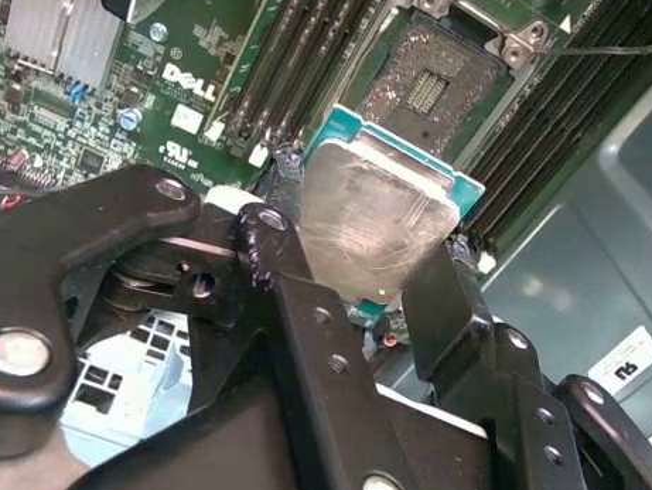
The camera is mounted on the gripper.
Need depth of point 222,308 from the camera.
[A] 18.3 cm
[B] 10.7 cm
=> B
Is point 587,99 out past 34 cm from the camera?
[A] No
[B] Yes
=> A
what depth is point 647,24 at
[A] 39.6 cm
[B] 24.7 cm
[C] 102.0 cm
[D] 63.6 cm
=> B
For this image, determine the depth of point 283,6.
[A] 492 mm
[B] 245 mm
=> B
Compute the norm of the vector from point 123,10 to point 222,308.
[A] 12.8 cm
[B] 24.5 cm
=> A
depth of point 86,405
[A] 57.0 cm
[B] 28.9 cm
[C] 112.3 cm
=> B
